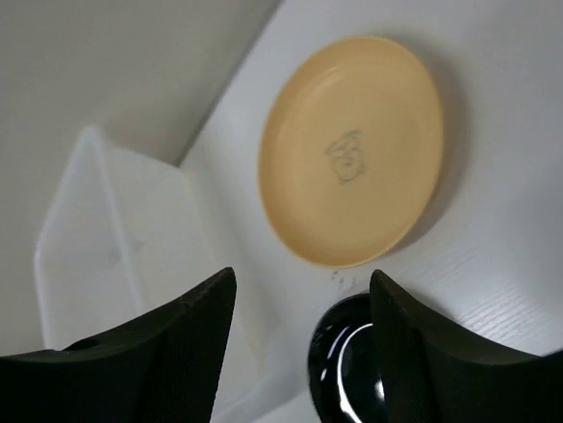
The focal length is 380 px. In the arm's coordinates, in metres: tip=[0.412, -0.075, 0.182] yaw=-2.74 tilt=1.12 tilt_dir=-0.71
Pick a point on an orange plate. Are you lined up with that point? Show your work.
Orange plate: pixel (351, 154)
Spot straight below the gripper: (469, 267)
Offset right in the image ≈ -0.101 m
Offset up in the image ≈ 0.099 m
Image right, in the arm's axes = (cos(yaw), sin(yaw)) = (cos(-2.74), sin(-2.74)) = (-0.920, -0.391)
Image up, in the arm's axes = (-sin(yaw), cos(yaw)) = (0.391, -0.920)
Move = offset right × image right + offset up × image up = -0.101 × (-0.920, -0.391) + 0.099 × (0.391, -0.920) = (0.132, -0.052) m
Target = tip + move = (0.412, -0.075) + (0.132, -0.052) = (0.544, -0.127) m
Length of the move = √(0.132² + (-0.052)²) = 0.142 m
Lined up (within 0.02 m)? 0.142 ≥ 0.02, so no
